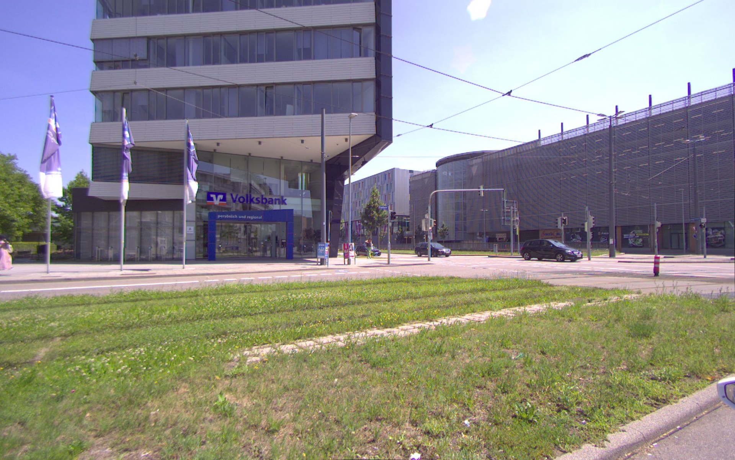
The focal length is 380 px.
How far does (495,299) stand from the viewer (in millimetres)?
8283

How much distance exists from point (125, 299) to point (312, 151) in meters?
23.0

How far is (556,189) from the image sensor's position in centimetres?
7810

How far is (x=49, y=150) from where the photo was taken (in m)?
15.1

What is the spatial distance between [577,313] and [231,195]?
2830cm

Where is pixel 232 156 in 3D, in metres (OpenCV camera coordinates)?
(-11.39, -6.08, 31.19)

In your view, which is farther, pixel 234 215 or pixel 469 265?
pixel 234 215

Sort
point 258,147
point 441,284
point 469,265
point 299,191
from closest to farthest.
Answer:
1. point 441,284
2. point 469,265
3. point 258,147
4. point 299,191

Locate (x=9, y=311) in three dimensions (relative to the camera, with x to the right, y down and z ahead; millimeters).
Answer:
(-7152, 1501, 7465)

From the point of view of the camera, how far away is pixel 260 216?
1155 inches

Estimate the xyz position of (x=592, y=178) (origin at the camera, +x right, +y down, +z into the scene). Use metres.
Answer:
(41.79, -9.73, 70.98)

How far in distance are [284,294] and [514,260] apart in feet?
62.9

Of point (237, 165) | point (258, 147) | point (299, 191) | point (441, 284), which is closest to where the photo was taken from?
point (441, 284)

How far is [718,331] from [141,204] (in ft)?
110

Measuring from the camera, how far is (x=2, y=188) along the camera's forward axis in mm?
47361

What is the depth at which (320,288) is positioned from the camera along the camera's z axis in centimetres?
1109

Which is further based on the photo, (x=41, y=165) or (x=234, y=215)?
(x=234, y=215)

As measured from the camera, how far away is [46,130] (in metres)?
15.1

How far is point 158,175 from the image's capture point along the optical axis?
28.7 m

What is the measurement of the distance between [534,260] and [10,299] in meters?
24.7

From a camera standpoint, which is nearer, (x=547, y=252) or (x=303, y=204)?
(x=547, y=252)

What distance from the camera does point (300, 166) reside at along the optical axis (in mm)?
33620

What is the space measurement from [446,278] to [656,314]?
7.35 metres
